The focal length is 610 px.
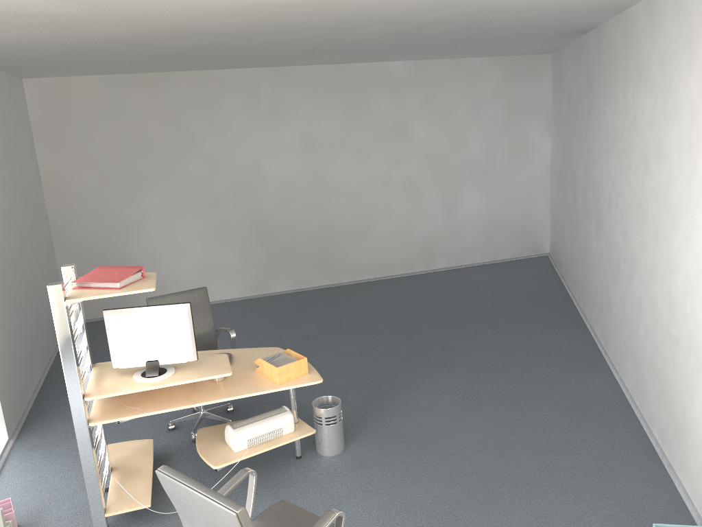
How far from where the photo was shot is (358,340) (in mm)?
6487

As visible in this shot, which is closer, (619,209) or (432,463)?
(432,463)

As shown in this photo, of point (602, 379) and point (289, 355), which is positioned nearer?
point (289, 355)

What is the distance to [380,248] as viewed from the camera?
8.71m

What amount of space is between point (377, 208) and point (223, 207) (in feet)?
6.97

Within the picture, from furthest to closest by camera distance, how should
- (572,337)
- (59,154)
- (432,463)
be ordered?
(59,154)
(572,337)
(432,463)

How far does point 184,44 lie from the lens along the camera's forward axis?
4968 mm

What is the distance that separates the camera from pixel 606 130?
5507 millimetres

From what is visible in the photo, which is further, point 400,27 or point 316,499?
point 400,27

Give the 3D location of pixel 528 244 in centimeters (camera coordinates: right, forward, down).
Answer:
(274, 939, -29)

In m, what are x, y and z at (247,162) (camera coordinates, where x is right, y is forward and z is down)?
(-1.35, 7.91, -1.32)

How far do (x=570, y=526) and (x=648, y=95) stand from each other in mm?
2891

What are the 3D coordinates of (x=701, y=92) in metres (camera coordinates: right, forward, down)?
(1.89, 3.28, -0.92)

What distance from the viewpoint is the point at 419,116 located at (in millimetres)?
8449

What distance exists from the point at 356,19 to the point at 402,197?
448 centimetres

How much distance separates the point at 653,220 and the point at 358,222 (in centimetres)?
479

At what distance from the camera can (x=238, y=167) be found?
25.9ft

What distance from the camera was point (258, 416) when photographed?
4055mm

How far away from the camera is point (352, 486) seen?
3.96 meters

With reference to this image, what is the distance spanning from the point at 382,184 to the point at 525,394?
4228 millimetres

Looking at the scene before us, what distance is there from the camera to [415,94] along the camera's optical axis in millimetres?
8371

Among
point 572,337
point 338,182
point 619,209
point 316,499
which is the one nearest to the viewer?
point 316,499

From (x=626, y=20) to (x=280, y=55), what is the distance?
337 cm
